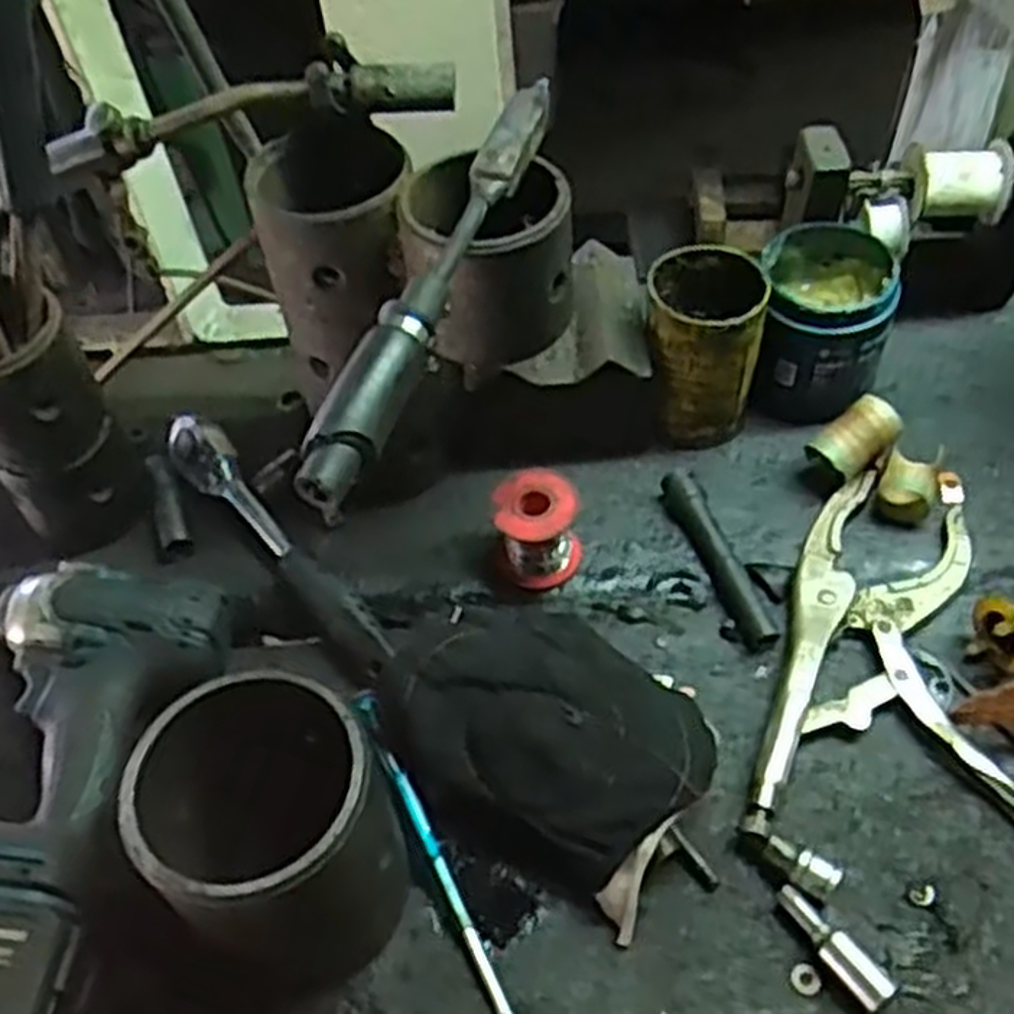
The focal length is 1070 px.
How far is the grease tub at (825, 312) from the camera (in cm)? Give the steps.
Edge pixels: (822, 222), (822, 423)
True size ≈ 13.5 cm
Size in the image = 423 - 222 = 201 px
Distance = focal length * true size / size in the image = 1070 * 13.5 / 201 = 71.9 cm
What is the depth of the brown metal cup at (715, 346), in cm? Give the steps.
Edge pixels: (704, 243), (711, 446)
True size ≈ 13.4 cm
Size in the image = sqrt((711 - 704)^2 + (446 - 243)^2) = 203 px
Distance = focal length * true size / size in the image = 1070 * 13.4 / 203 = 70.6 cm
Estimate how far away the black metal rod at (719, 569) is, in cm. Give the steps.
Edge pixels: (668, 472), (763, 645)
True size ≈ 12.3 cm
Size in the image = sqrt((763 - 668)^2 + (645 - 472)^2) = 197 px
Distance = focal length * true size / size in the image = 1070 * 12.3 / 197 = 66.8 cm
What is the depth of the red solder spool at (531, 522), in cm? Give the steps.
Edge pixels: (536, 468), (536, 591)
True size ≈ 7.7 cm
Size in the image = 591 - 468 = 123 px
Distance = focal length * true size / size in the image = 1070 * 7.7 / 123 = 67.0 cm
